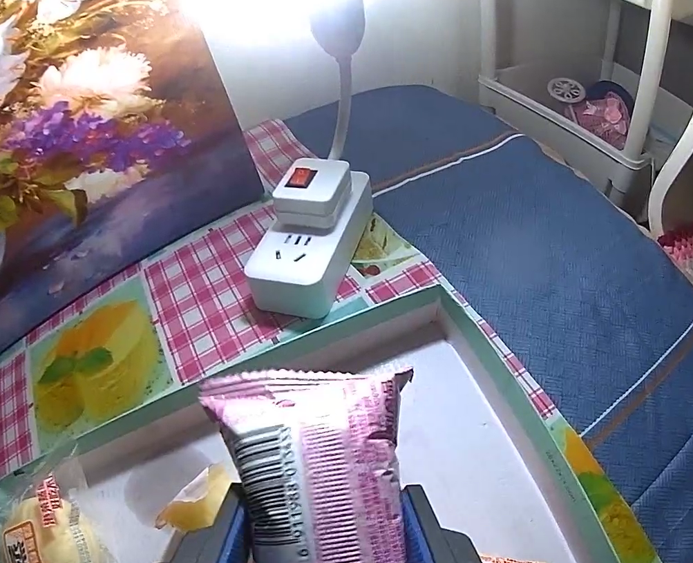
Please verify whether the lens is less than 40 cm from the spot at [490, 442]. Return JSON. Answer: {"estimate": true}
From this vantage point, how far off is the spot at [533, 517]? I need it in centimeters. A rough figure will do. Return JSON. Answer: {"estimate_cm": 16}
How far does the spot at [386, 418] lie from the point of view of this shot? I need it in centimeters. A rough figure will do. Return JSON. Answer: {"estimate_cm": 11}
